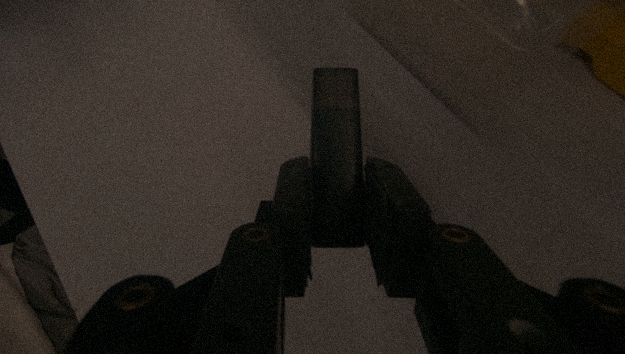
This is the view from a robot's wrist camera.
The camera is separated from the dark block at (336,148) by 0.095 m.
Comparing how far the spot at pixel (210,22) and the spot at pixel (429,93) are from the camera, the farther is the spot at pixel (210,22).
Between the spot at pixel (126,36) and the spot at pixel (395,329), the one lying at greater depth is the spot at pixel (126,36).
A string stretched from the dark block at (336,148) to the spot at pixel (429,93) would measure 0.127 m.
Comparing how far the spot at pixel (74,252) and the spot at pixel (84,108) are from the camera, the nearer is the spot at pixel (74,252).
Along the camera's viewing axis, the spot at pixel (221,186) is 0.191 m out.
